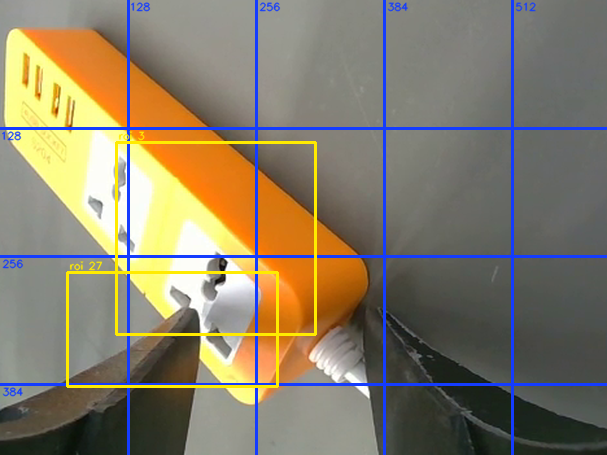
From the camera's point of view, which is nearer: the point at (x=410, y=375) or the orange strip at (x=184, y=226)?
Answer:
the point at (x=410, y=375)
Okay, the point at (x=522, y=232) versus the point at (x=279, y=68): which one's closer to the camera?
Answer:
the point at (x=522, y=232)
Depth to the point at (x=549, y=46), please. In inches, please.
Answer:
approximately 4.1 in
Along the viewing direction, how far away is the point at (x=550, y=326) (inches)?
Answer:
approximately 4.6 in
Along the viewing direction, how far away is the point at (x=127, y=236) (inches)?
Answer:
approximately 6.4 in
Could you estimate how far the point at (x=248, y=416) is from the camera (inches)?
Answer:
approximately 7.7 in
